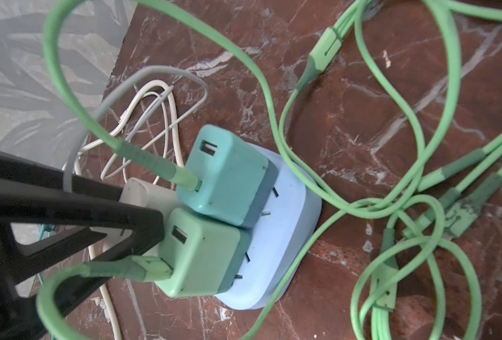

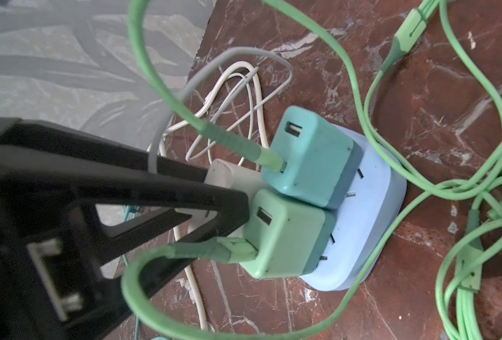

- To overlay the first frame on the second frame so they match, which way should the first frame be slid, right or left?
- right
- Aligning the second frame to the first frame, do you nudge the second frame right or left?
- left
